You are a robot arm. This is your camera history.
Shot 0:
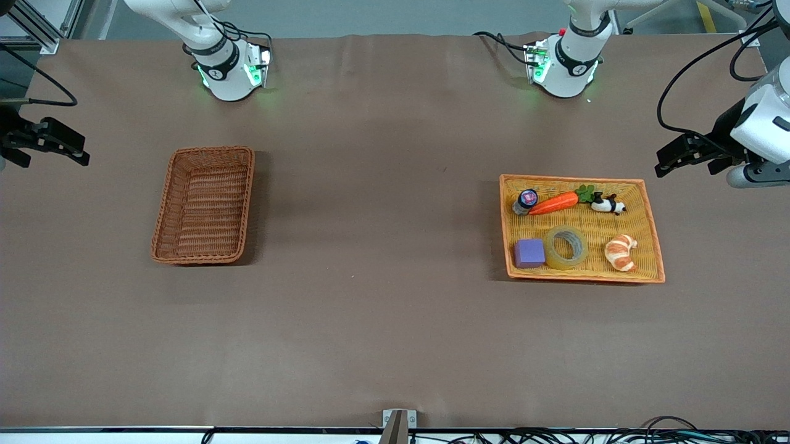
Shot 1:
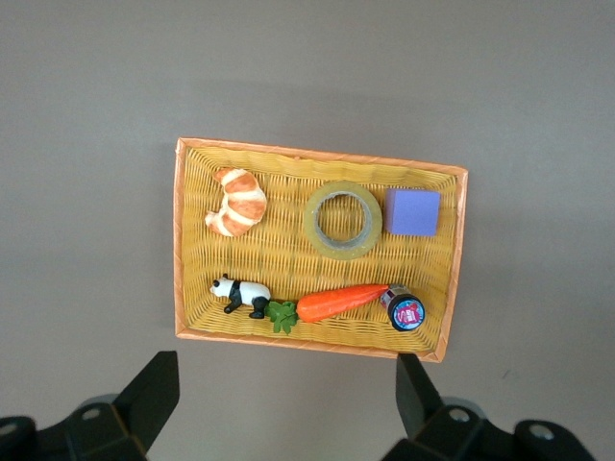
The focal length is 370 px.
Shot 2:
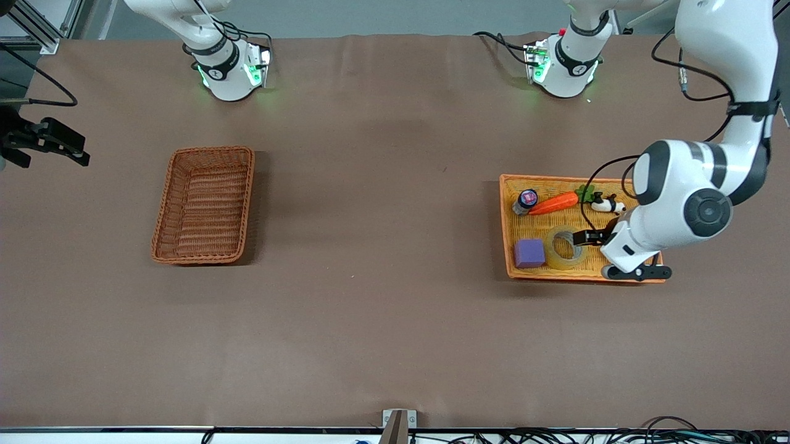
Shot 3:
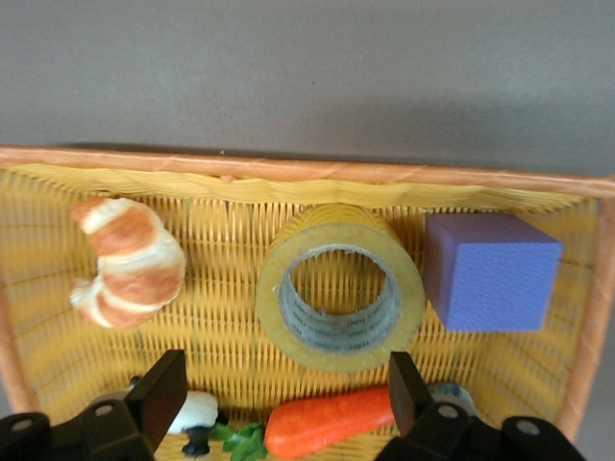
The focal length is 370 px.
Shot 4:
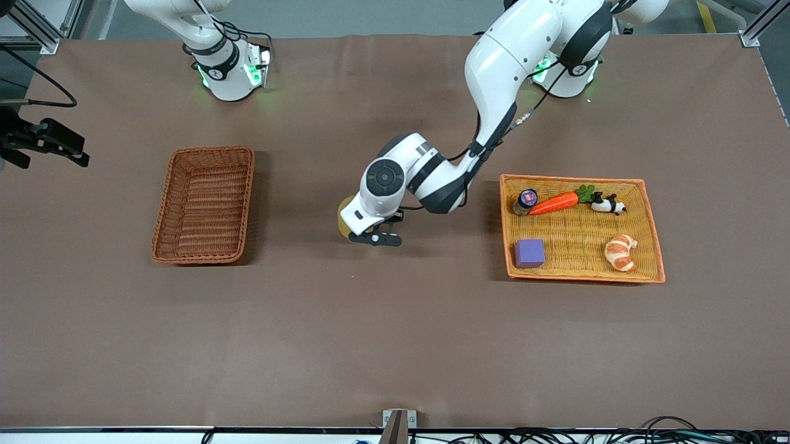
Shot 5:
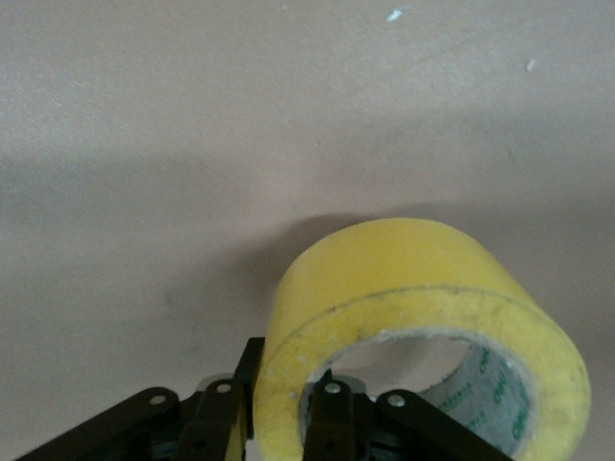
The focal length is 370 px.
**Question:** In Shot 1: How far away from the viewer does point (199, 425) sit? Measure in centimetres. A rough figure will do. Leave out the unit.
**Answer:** 63

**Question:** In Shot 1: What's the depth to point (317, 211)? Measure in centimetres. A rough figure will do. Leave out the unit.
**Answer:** 53

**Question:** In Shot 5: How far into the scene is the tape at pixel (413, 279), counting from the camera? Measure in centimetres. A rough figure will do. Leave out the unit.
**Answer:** 11

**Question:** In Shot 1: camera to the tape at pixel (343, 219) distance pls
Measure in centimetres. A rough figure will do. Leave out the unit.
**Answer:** 57

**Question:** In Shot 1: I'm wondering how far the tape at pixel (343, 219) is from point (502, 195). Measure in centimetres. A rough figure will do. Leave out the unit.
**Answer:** 25

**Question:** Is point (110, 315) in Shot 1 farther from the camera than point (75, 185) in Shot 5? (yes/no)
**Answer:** Yes.

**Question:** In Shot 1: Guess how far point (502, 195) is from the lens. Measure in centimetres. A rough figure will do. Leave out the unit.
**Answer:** 57

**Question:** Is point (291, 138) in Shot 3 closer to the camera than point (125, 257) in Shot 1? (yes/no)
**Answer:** Yes.

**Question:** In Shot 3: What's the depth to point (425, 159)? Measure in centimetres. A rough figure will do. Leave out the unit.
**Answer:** 27

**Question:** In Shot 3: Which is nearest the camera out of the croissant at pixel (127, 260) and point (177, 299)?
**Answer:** croissant at pixel (127, 260)

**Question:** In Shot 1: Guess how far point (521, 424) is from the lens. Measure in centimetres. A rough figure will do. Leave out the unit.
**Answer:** 10

